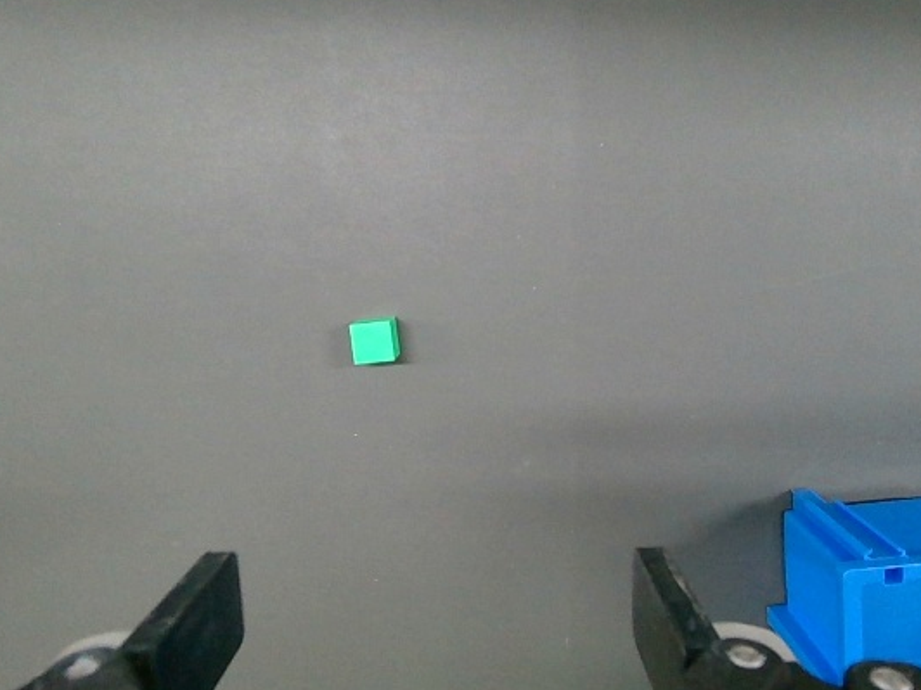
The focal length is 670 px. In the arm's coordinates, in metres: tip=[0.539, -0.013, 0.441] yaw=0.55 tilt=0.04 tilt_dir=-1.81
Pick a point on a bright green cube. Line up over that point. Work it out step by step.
Bright green cube: pixel (374, 338)
Going straight down, the gripper lands at: (485, 352)
Error right in the picture ≈ -0.096 m
Error up in the picture ≈ 0.017 m
Picture right, in the arm's axes = (cos(yaw), sin(yaw)) = (cos(0.55), sin(0.55)) = (0.853, 0.523)
Picture up, in the arm's axes = (-sin(yaw), cos(yaw)) = (-0.523, 0.853)
Move = error right × picture right + error up × picture up = -0.096 × (0.853, 0.523) + 0.017 × (-0.523, 0.853) = (-0.091, -0.036) m
Target = tip + move = (0.539, -0.013) + (-0.091, -0.036) = (0.448, -0.049) m
Length of the move = √((-0.091)² + (-0.036)²) = 0.098 m
Lined up to begin with (within 0.02 m)? 0.098 ≥ 0.02, so no
